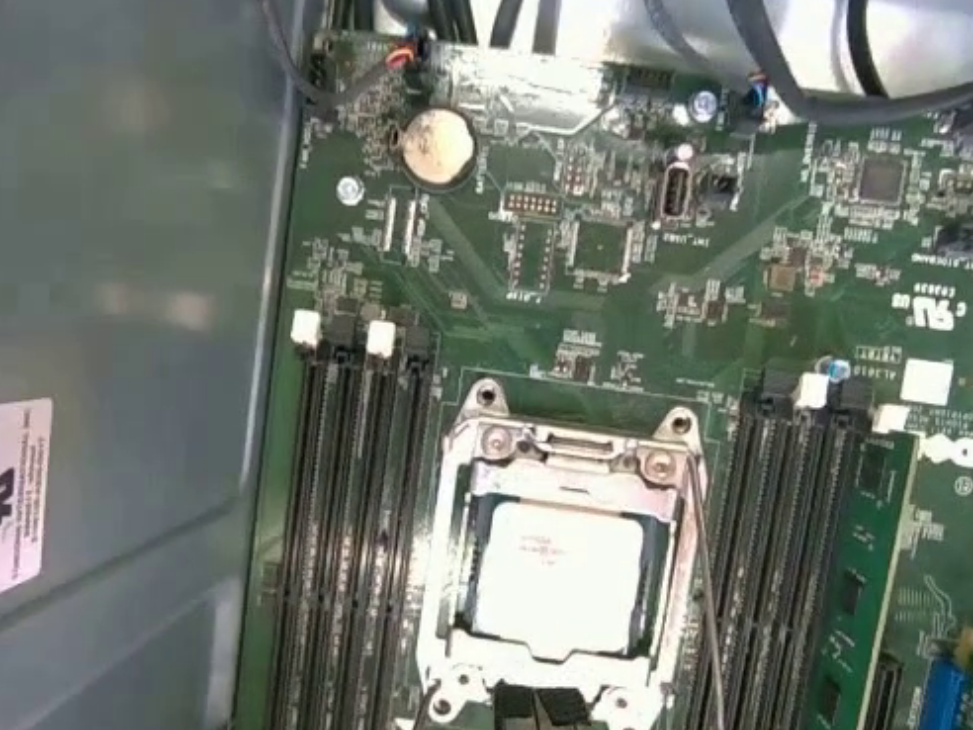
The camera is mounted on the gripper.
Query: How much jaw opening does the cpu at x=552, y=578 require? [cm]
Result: Best guess: 5cm.
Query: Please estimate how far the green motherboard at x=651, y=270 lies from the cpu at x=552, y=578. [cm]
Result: Around 9cm.
